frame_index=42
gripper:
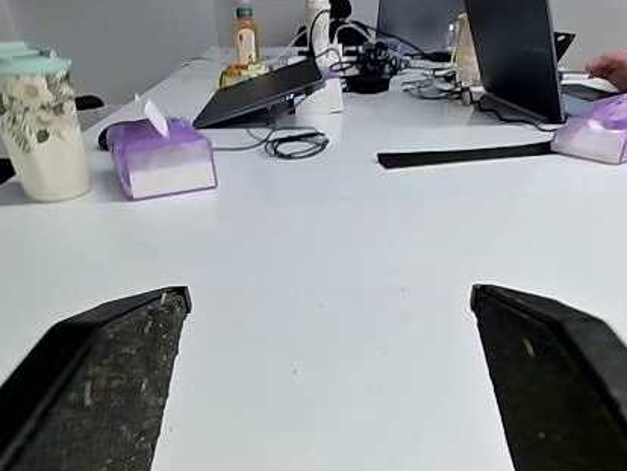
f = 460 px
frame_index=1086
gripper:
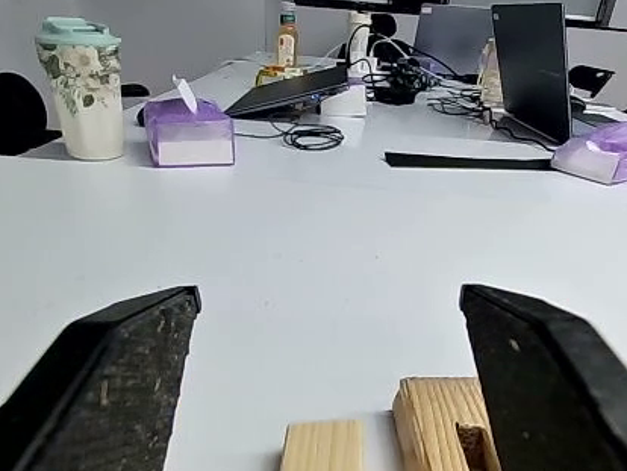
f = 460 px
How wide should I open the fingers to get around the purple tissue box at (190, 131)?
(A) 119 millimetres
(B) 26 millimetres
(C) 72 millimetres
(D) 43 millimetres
(C)

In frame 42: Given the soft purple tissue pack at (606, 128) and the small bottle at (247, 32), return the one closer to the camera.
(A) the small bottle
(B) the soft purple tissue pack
(B)

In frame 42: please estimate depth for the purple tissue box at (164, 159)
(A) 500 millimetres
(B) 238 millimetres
(A)

